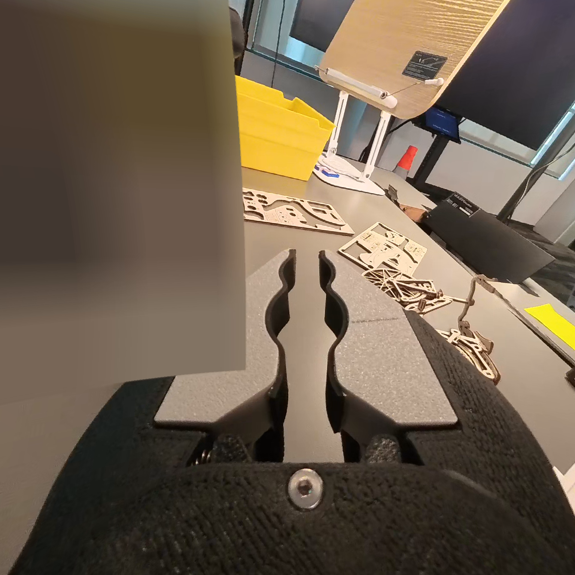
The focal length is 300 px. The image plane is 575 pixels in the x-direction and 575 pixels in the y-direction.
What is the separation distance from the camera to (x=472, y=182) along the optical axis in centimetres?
359.1

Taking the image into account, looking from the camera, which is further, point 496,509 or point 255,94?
point 255,94

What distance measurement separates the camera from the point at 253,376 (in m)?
0.076

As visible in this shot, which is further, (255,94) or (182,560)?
(255,94)

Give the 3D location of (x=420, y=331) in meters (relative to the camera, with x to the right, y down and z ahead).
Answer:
(0.039, 0.013, 0.085)

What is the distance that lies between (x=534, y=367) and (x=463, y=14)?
518mm

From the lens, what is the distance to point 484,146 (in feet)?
10.770

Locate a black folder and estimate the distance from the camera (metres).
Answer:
(493,239), 0.529 metres

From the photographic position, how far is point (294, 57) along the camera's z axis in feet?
8.058

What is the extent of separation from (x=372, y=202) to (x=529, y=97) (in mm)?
1801

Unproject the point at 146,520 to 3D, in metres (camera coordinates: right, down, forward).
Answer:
(-0.021, 0.036, 0.049)

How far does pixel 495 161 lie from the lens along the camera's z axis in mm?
3481

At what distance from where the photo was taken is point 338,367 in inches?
3.00

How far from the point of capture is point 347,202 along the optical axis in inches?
20.36

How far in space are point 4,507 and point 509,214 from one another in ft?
2.800

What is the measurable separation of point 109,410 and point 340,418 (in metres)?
0.054

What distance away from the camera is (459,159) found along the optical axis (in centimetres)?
334.7

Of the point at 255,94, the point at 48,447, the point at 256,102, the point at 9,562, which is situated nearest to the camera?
the point at 9,562

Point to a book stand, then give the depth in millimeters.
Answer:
(416, 37), 487 millimeters

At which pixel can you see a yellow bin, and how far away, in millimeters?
[279,138], 472 millimeters
